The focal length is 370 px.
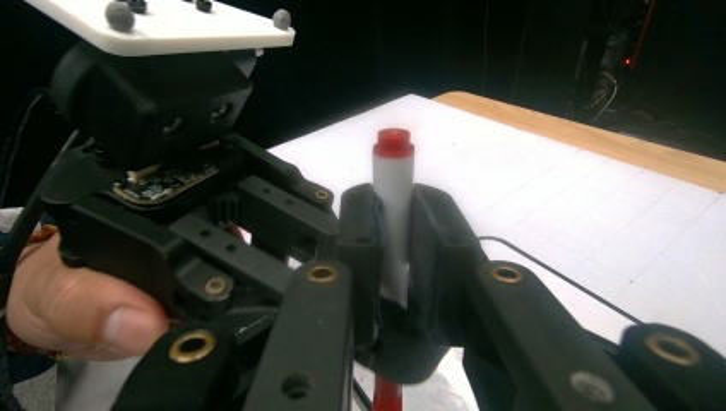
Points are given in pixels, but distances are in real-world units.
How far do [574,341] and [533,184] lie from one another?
0.334 m

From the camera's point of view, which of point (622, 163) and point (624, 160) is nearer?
point (622, 163)

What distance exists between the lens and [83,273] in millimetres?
124

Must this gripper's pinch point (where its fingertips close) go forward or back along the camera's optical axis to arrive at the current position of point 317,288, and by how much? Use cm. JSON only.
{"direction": "back", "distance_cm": 4.3}

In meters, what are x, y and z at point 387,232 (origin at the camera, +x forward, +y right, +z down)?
(0.100, 0.007, 0.007)

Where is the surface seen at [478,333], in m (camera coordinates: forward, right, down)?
(0.072, 0.023, 0.024)

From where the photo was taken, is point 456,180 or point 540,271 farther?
point 456,180

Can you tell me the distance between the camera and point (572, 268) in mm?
267

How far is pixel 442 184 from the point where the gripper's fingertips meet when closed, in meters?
0.274

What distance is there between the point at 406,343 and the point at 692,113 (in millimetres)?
1894

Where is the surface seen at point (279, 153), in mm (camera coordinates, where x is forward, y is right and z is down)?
(469, -103, -67)

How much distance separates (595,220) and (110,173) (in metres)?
0.333

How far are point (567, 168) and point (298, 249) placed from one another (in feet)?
1.073

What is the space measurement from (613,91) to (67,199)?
6.555 feet

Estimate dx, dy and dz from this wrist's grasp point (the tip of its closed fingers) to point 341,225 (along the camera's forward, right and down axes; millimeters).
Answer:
(-26, -14, -4)

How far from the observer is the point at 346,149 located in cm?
45.8

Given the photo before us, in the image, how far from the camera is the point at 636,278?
0.253 m

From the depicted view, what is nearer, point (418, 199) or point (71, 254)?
point (418, 199)

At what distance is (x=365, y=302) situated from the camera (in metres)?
0.080

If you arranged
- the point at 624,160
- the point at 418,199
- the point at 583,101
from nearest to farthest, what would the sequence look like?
1. the point at 418,199
2. the point at 624,160
3. the point at 583,101

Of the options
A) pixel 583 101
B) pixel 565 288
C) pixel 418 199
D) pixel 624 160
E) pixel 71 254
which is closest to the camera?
pixel 418 199

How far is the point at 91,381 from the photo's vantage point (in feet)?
0.774

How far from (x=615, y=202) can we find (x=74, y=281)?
14.71 inches

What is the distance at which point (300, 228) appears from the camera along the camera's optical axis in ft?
0.475

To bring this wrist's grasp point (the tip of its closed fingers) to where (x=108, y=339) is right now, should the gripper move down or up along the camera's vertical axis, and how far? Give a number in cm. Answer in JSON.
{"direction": "down", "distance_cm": 3.5}

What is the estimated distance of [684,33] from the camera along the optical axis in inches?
54.21

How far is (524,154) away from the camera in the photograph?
0.402 metres
